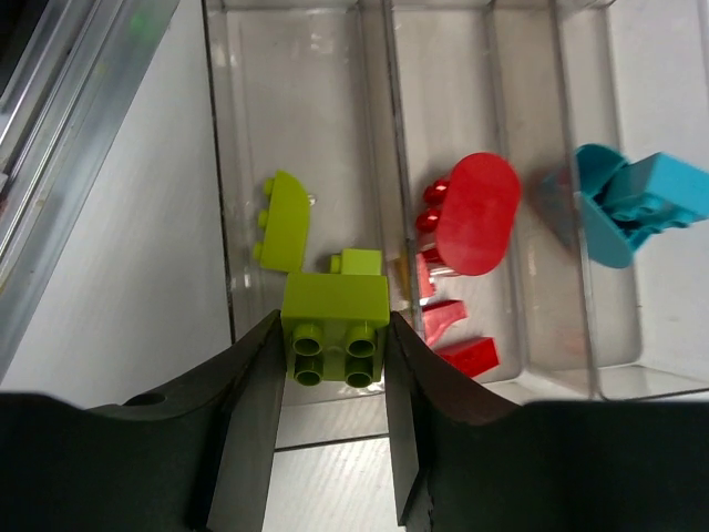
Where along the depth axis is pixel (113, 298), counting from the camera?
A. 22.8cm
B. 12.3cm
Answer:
A
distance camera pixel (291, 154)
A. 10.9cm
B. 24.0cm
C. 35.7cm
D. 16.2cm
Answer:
B
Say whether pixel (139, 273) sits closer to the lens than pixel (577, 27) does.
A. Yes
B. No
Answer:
A
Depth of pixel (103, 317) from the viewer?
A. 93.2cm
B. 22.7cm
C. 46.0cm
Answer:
B
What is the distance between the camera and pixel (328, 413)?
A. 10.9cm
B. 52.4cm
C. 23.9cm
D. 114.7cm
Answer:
C
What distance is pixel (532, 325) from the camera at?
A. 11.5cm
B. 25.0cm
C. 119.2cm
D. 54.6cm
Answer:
B
